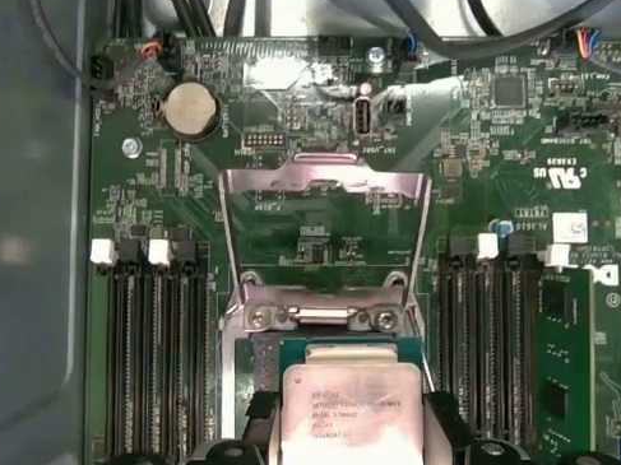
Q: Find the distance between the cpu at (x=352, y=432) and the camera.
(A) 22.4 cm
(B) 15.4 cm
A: (B) 15.4 cm
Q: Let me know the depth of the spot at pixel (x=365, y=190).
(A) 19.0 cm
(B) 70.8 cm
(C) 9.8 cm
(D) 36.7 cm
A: (A) 19.0 cm
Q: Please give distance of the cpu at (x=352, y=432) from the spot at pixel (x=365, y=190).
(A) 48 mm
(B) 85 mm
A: (B) 85 mm
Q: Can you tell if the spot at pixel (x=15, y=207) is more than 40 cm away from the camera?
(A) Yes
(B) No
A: (B) No
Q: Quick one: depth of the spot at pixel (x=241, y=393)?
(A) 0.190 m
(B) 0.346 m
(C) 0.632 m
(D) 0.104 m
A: (A) 0.190 m
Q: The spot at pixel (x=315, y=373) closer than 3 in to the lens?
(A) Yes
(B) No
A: (B) No
